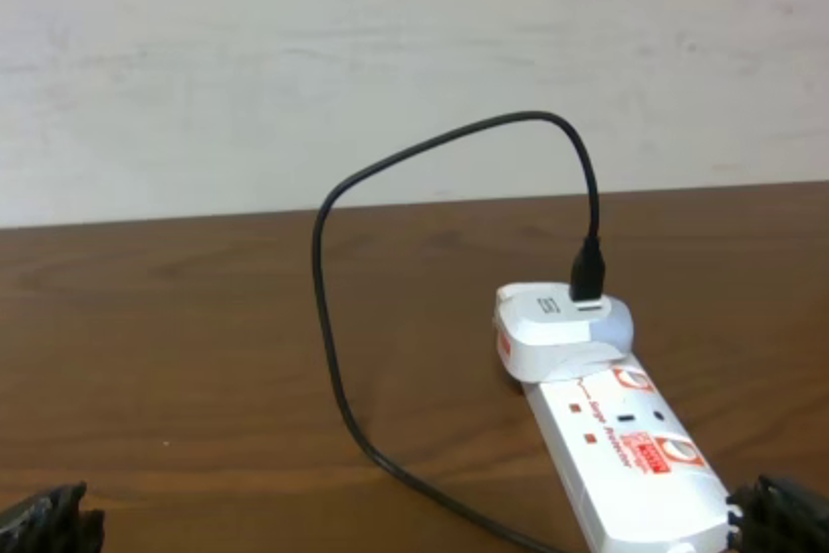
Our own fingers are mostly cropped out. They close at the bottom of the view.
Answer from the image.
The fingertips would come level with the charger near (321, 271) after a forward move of 0.383 meters.
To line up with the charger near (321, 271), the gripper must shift left.
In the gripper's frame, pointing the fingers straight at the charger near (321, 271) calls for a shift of 0.061 meters left and 0.109 meters down.
